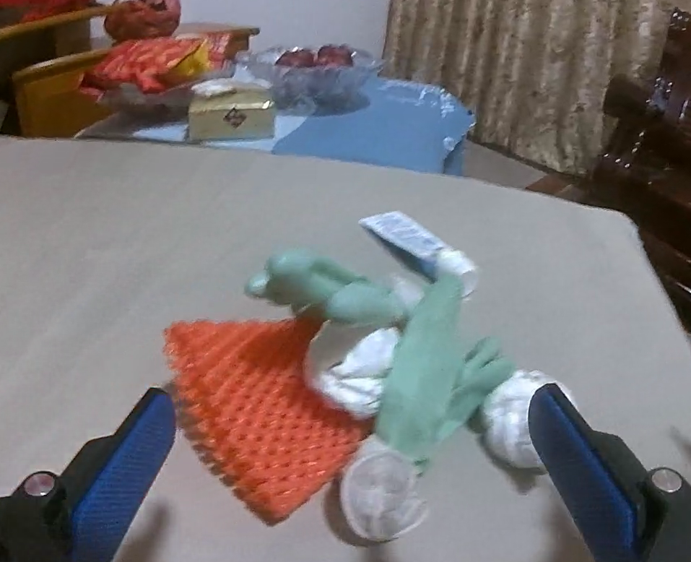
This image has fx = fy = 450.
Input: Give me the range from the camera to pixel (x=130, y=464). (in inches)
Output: 3 in or so.
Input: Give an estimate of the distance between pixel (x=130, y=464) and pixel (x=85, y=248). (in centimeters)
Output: Roughly 33 cm.
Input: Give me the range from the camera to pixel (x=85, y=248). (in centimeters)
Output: 35 cm from the camera.
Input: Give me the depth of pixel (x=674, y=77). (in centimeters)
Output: It's about 122 cm away.
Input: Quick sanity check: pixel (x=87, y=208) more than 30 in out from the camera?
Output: no
